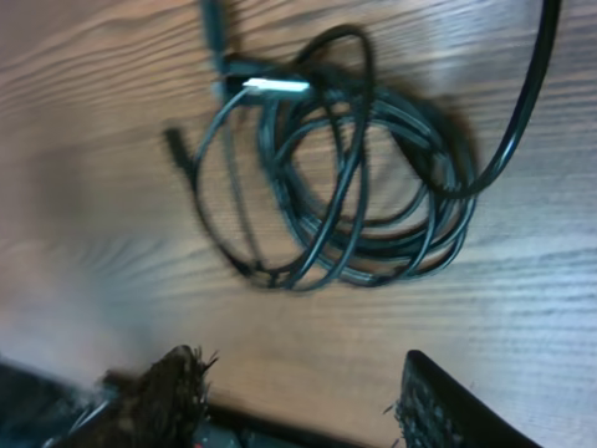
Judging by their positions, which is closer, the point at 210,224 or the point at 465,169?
the point at 465,169

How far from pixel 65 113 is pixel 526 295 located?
34.6 cm

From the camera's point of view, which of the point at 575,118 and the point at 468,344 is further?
the point at 468,344

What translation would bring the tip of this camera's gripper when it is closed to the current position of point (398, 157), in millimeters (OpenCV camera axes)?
(50, -69, 111)

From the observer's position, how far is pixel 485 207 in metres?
0.197

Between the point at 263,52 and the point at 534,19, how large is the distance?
0.126 metres

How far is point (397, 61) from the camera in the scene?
0.184 metres

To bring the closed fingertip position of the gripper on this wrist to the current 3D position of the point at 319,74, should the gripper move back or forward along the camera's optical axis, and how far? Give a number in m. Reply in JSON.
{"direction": "forward", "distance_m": 0.095}

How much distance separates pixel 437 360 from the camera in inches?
10.21

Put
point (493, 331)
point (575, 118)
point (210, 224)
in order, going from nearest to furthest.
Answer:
1. point (575, 118)
2. point (493, 331)
3. point (210, 224)

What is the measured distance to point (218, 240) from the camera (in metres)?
0.305

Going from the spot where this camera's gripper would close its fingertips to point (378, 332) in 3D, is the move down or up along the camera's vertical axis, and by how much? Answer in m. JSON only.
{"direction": "down", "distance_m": 0.039}

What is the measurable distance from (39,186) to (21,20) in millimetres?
158

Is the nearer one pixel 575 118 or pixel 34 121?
pixel 575 118

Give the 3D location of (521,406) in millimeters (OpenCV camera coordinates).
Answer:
(138, 113, 245)

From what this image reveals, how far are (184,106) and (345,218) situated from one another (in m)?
0.124

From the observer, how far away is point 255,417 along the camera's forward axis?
0.413m

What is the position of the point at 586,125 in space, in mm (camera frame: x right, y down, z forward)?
(118, -40, 161)

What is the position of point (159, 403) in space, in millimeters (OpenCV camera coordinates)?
(-23, 30, 68)

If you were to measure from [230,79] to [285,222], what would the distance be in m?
0.094

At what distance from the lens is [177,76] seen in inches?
9.76

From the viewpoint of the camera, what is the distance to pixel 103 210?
0.359m

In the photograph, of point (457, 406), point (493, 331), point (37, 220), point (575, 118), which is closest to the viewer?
point (457, 406)

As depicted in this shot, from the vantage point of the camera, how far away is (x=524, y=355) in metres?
0.227

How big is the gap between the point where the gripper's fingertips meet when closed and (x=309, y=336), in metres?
0.220

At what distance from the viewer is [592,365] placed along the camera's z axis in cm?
21.0

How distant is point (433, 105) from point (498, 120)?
2.9cm
